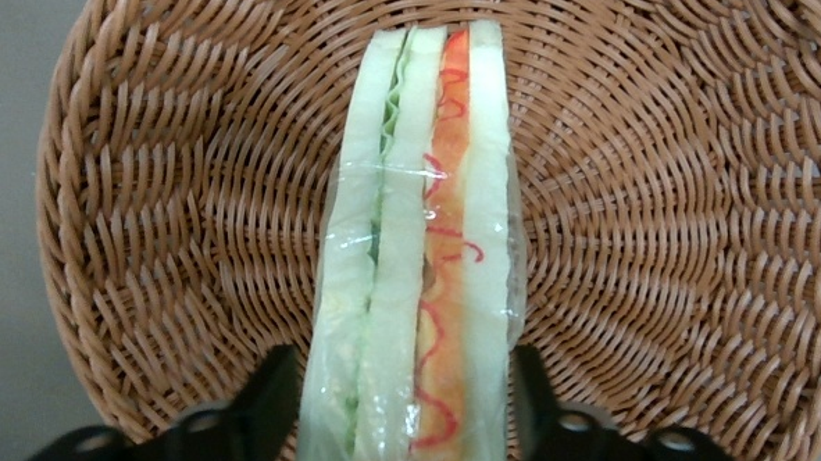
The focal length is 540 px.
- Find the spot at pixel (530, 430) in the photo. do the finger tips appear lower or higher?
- In the photo, the finger tips appear higher than the spot at pixel (530, 430).
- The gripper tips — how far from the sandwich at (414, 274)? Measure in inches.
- 1.7 in in a straight line.
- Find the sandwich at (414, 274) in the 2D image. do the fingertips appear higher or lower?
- In the 2D image, the fingertips appear lower than the sandwich at (414, 274).
